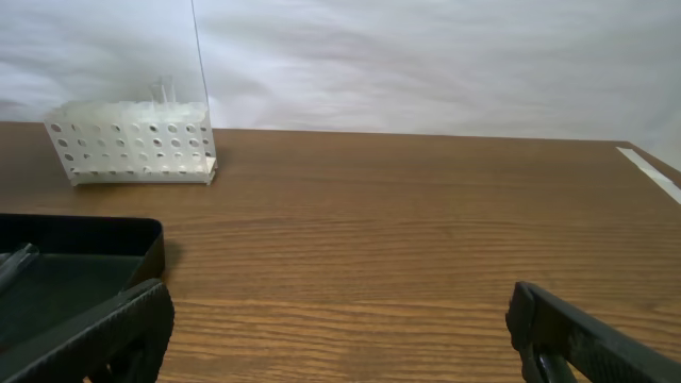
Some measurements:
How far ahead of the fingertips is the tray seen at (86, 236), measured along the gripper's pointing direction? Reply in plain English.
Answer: The forward offset of the tray seen at (86, 236) from the gripper's fingertips along the approach axis is 19.7cm.
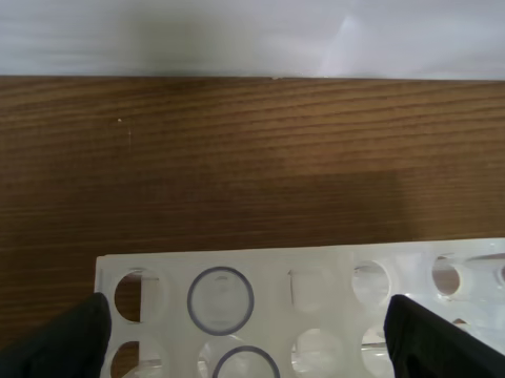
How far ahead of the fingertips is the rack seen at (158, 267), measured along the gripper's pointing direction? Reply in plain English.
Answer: The forward offset of the rack seen at (158, 267) from the gripper's fingertips along the approach axis is 2.7cm.
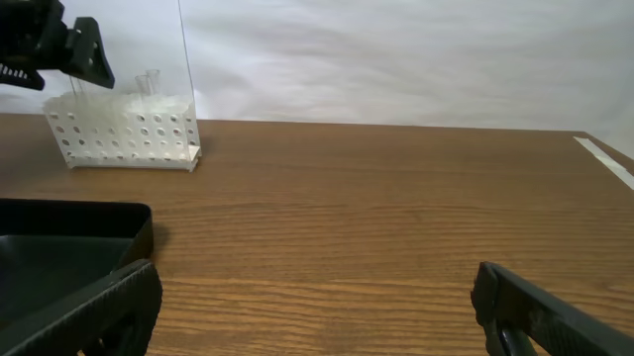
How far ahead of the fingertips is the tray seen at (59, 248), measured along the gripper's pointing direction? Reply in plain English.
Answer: The forward offset of the tray seen at (59, 248) from the gripper's fingertips along the approach axis is 17.7cm.
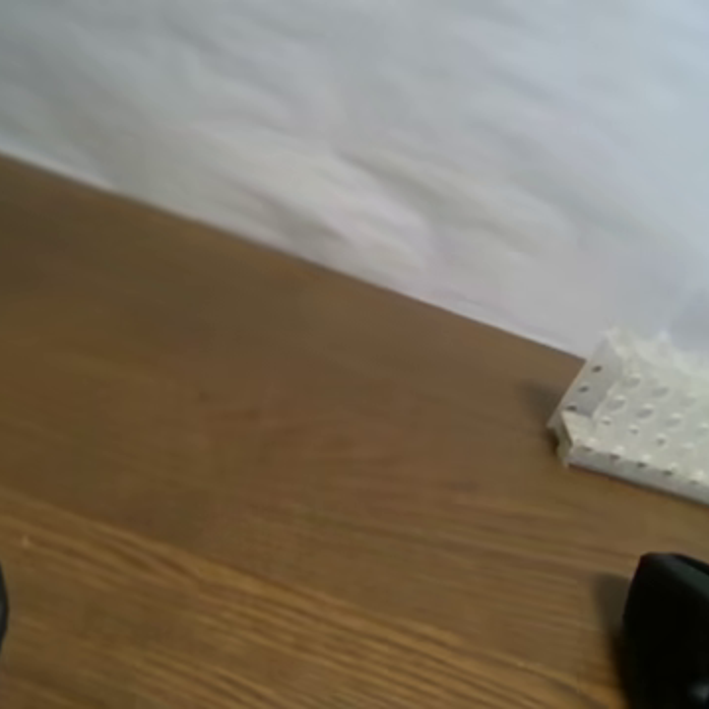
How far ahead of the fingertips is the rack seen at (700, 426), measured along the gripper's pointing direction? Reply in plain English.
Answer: The forward offset of the rack seen at (700, 426) from the gripper's fingertips along the approach axis is 32.2cm.
